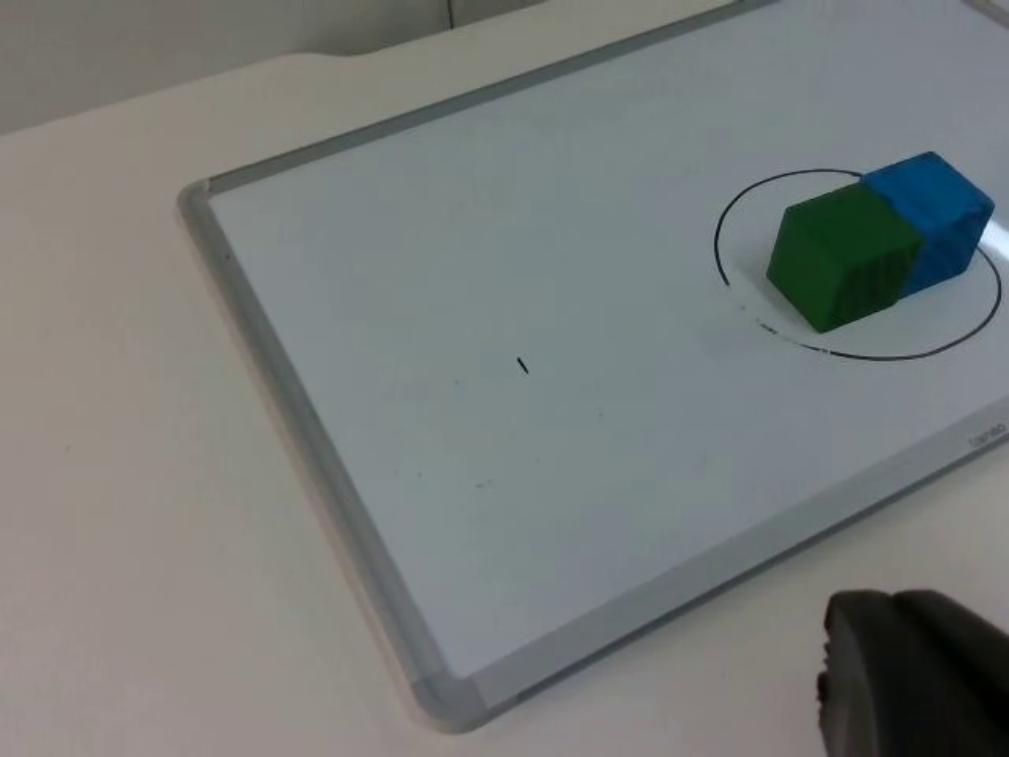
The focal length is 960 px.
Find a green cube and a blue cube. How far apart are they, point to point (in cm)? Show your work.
Green cube: at (845, 251), depth ≈ 48.2 cm
Blue cube: at (926, 190), depth ≈ 50.7 cm
Offset in the image plane ≈ 6.1 cm
Depth offset = 50.7 − 48.2 = 2.5 cm
Straight-line distance = √(offset in the image plane² + depth offset²) = √(6.1² + 2.5²) = 6.6 cm
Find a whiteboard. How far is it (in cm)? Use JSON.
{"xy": [565, 425], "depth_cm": 48.3}
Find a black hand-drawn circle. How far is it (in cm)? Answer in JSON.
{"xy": [814, 347], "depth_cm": 50.9}
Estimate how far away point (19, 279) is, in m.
0.571
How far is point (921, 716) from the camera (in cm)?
8.7
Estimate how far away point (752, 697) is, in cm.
39.3
